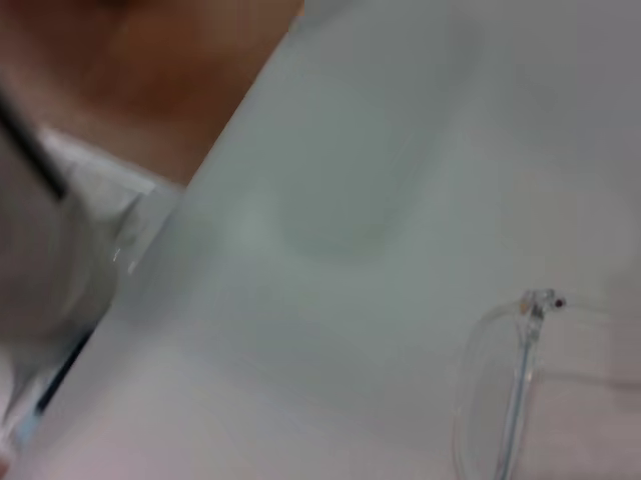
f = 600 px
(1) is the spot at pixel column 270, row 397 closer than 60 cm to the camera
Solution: Yes
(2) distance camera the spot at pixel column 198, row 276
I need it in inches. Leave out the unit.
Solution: 11.9
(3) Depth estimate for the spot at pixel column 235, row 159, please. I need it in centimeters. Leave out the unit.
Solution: 32.6
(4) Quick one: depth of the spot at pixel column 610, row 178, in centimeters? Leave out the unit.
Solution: 33.9
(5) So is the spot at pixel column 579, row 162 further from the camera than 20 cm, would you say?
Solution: Yes
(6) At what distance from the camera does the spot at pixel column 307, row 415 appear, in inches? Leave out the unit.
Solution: 11.2
